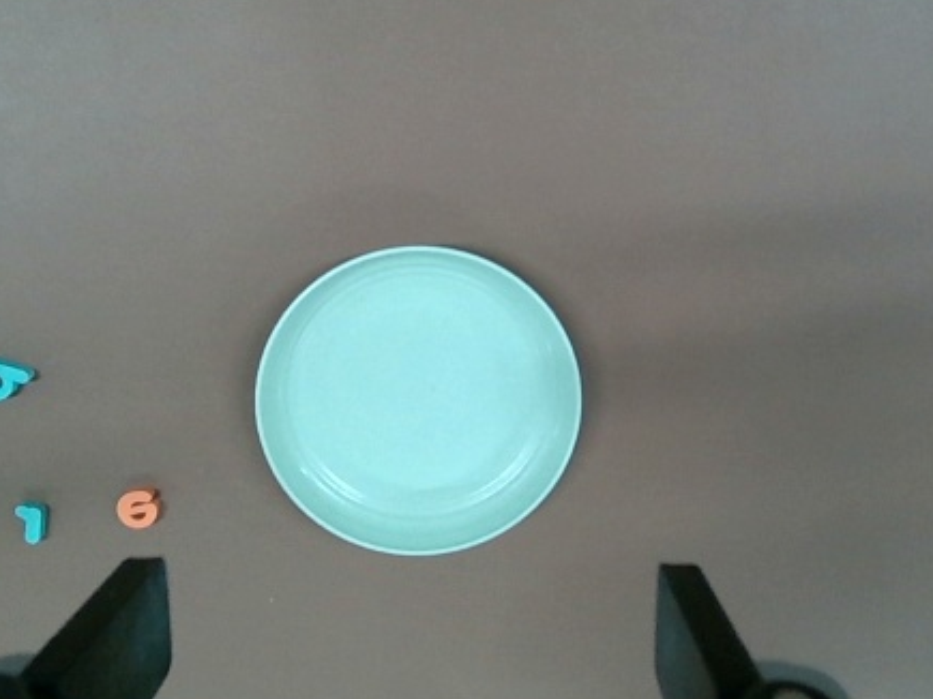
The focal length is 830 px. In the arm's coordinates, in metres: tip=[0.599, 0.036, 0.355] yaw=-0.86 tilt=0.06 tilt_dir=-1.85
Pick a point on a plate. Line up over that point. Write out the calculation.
Plate: pixel (419, 374)
Going straight down, the gripper lands at: (431, 281)
Gap right in the picture ≈ -0.010 m
Gap up in the picture ≈ -0.060 m
Picture right, in the arm's axes = (cos(yaw), sin(yaw)) = (cos(-0.86), sin(-0.86)) = (0.652, -0.758)
Picture up, in the arm's axes = (-sin(yaw), cos(yaw)) = (0.758, 0.652)
Move = gap right * picture right + gap up * picture up = -0.010 * (0.652, -0.758) + (-0.060) * (0.758, 0.652) = (-0.052, -0.032) m
Target = tip + move = (0.599, 0.036) + (-0.052, -0.032) = (0.547, 0.004) m
Length of the move = sqrt((-0.052)^2 + (-0.032)^2) = 0.061 m
Lined up before the move (within 0.02 m)? 0.061 >= 0.02, so no
